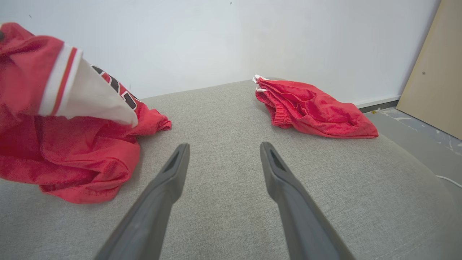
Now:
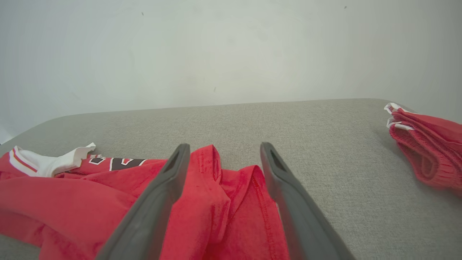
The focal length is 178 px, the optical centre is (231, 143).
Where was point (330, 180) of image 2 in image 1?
[212, 138]
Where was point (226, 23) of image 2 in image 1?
[126, 22]
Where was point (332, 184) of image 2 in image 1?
[213, 140]
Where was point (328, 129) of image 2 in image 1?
[220, 103]
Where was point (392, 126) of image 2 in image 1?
[256, 91]
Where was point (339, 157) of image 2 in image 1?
[222, 121]
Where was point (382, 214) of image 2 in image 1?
[244, 151]
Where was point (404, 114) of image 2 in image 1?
[261, 81]
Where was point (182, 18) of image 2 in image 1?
[78, 20]
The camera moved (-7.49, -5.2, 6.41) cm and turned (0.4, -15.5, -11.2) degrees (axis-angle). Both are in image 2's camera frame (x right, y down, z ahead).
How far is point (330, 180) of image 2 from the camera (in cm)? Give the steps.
Match in image 1: (212, 138)
Lens distortion: small
With the camera's turn undone = (212, 138) rotated by (-0.4, 15.5, 11.2) degrees = (261, 140)
Disparity in x = 261 - 330 = -69 px
Pixels from centre = 261 - 231 = 30 px
Depth = (focal length · move right - pixels from centre · move ahead) / disparity = (178 · (-7.49) - 30 · 6.41) / (-69) = (-1333.22 - 192.3) / (-69) = -1525.52 / (-69) = 22.1 cm
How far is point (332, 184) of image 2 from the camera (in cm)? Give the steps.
Match in image 1: (213, 140)
Lens distortion: small
With the camera's turn undone = (213, 140) rotated by (-0.4, 15.5, 11.2) degrees = (262, 142)
Disparity in x = 262 - 332 = -70 px
Pixels from centre = 262 - 231 = 31 px
Depth = (focal length · move right - pixels from centre · move ahead) / disparity = (178 · (-7.49) - 31 · 6.41) / (-70) = (-1333.22 - 198.71) / (-70) = -1531.93 / (-70) = 21.9 cm
